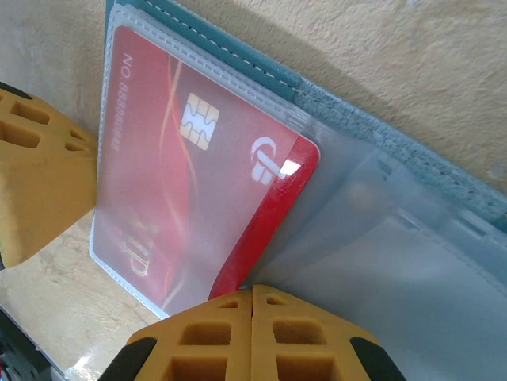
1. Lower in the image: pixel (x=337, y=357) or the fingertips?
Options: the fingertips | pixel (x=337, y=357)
pixel (x=337, y=357)
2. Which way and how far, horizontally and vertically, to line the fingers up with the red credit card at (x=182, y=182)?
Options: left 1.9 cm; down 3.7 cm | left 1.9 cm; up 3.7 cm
left 1.9 cm; up 3.7 cm
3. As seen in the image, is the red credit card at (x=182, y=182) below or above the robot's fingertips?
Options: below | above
above
